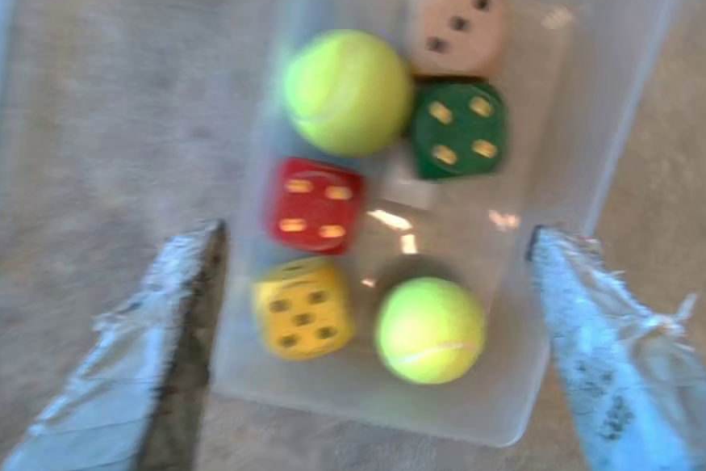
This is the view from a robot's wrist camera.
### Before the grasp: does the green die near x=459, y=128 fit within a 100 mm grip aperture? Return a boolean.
True

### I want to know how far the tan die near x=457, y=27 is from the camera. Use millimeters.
276 mm from the camera.

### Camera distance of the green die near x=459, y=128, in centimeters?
Estimated at 28.4 cm.

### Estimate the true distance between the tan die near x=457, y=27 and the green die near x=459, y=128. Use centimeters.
Best guess: 5.3 cm.

